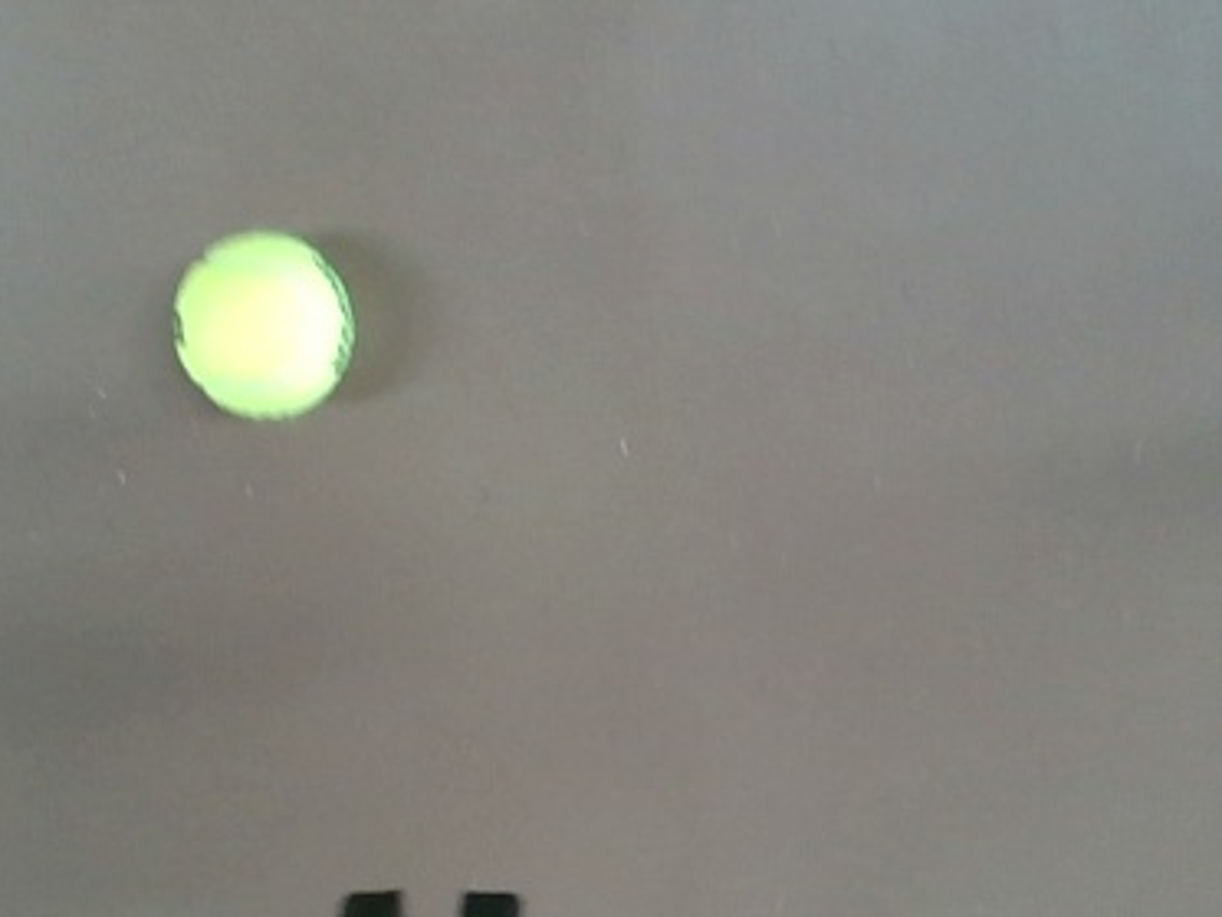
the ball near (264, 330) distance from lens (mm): 476
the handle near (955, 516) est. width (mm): not in view
